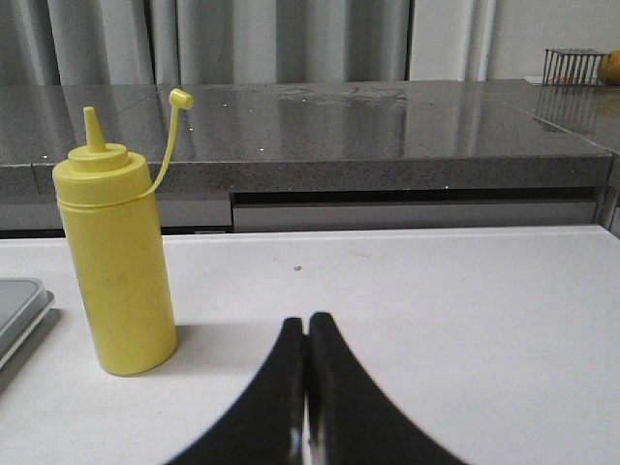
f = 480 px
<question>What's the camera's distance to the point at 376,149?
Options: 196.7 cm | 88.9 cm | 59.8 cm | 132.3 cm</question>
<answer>59.8 cm</answer>
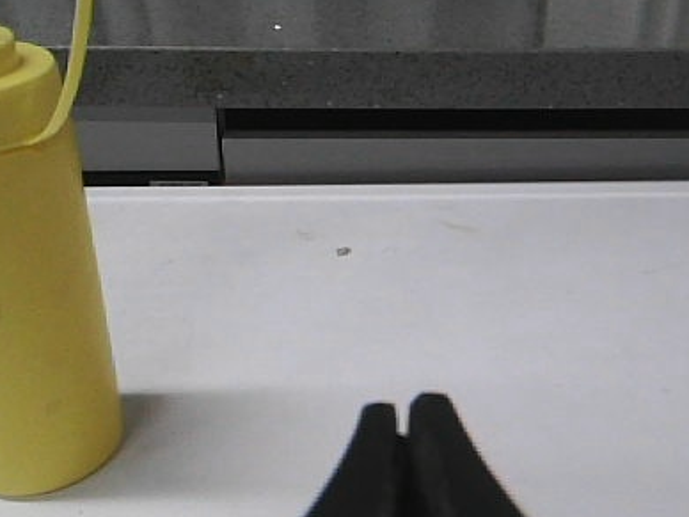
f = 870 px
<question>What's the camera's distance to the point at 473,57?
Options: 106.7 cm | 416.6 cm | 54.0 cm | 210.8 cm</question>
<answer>54.0 cm</answer>
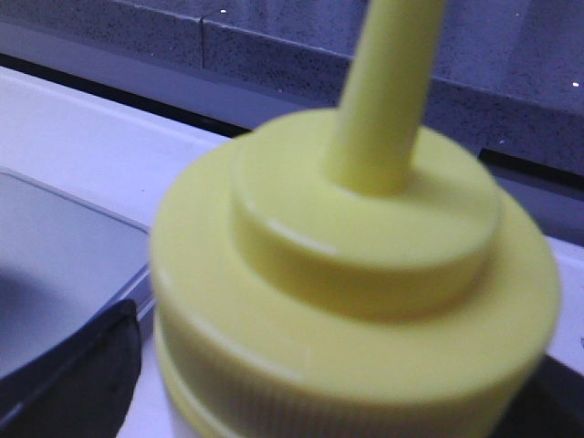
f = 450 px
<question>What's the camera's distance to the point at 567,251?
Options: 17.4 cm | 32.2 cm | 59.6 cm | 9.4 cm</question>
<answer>32.2 cm</answer>
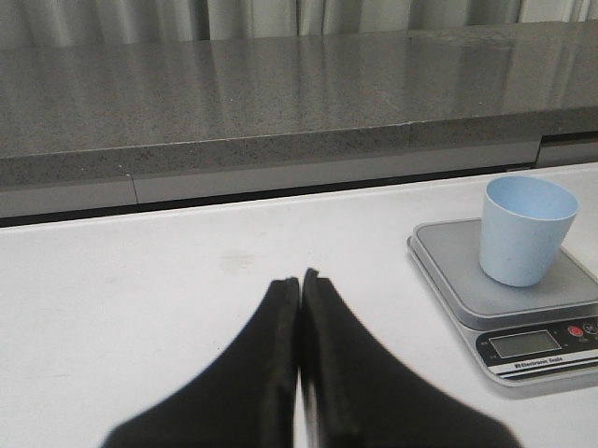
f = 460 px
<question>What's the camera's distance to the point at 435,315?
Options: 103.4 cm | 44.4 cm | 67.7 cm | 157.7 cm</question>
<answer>44.4 cm</answer>
